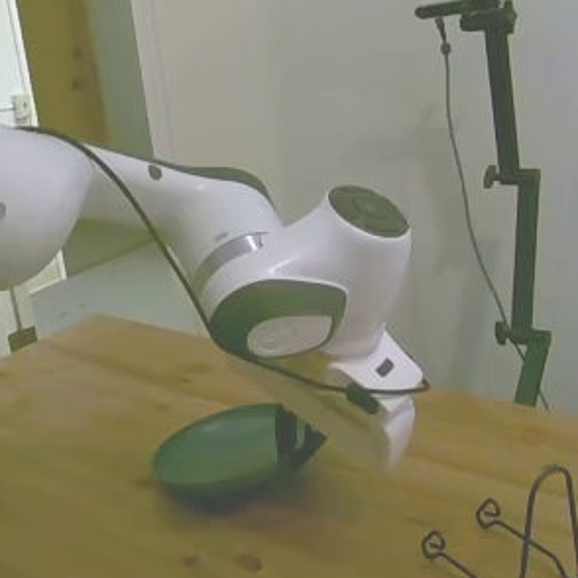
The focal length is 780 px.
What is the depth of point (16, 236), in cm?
46.5
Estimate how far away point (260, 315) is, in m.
0.58
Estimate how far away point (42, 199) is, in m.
0.47
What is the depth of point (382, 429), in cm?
67.6
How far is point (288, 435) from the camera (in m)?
0.79
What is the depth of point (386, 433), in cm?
67.5
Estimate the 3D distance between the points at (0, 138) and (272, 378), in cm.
40.0
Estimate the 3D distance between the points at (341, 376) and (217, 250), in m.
0.16
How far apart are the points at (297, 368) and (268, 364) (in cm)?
7.1
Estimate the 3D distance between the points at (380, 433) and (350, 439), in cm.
4.3
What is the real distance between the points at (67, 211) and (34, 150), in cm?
4.3
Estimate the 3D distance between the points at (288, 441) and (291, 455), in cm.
2.6
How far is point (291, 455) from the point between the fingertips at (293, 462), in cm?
1.7
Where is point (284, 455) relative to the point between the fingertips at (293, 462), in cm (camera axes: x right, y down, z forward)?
-1.2, -1.3, -1.4
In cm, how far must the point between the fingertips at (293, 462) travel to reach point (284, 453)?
2.5
